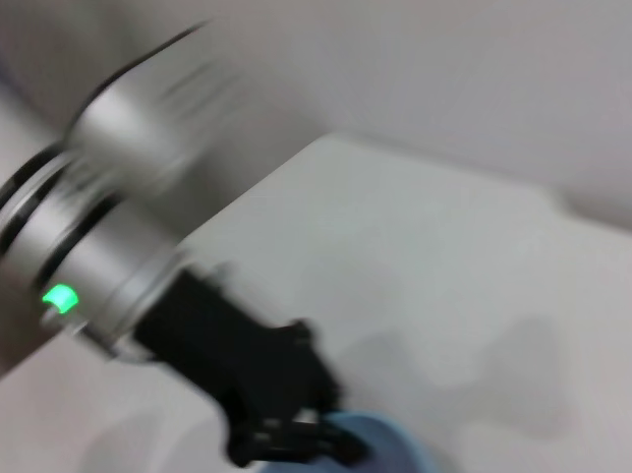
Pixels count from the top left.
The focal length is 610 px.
Input: As seen in the photo, which lies farther from the camera: the point at (531, 28) or the point at (276, 432)?
Output: The point at (531, 28).
Input: As seen in the photo, which lies farther from the camera: the point at (424, 284) or the point at (176, 334)?
Output: The point at (424, 284).
Input: As seen in the photo, which lies farther from the camera: the point at (541, 76) or the point at (454, 167)?
Output: The point at (454, 167).
Input: From the camera, how far is the point at (281, 347)? No need to be exact.
Output: 34 centimetres.
